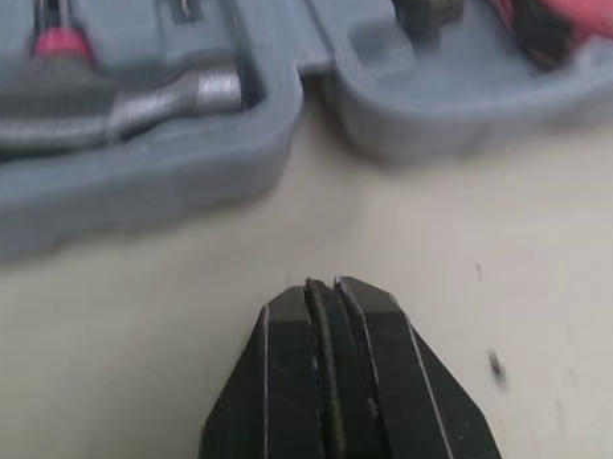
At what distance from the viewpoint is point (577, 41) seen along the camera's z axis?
118mm

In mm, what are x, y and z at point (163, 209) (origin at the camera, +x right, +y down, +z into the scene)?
(-27, -4, 96)

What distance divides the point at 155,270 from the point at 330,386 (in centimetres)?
5.4

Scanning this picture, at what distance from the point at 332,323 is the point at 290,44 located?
2.44 inches

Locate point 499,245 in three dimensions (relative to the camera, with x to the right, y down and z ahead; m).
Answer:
(0.041, 0.003, 0.112)

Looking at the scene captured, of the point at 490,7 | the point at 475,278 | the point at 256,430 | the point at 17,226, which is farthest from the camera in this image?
the point at 490,7

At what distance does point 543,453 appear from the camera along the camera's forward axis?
0.299ft

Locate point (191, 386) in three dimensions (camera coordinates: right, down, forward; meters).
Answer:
(-0.021, 0.029, 0.093)

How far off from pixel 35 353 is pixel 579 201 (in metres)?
0.12

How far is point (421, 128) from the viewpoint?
103 millimetres

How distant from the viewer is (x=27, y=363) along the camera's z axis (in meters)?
0.09

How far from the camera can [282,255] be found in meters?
0.11

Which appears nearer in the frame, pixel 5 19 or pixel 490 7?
pixel 5 19

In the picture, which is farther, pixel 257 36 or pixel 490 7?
pixel 490 7

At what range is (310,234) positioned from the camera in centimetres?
11.0

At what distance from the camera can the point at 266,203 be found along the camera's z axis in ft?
0.37

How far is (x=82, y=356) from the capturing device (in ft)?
0.31

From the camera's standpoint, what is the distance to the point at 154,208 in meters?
0.10

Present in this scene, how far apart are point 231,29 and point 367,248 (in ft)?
0.19

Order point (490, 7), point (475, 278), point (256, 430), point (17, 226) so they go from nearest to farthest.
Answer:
point (256, 430)
point (17, 226)
point (475, 278)
point (490, 7)

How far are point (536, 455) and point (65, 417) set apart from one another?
0.08 meters

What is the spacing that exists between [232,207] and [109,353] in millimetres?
39
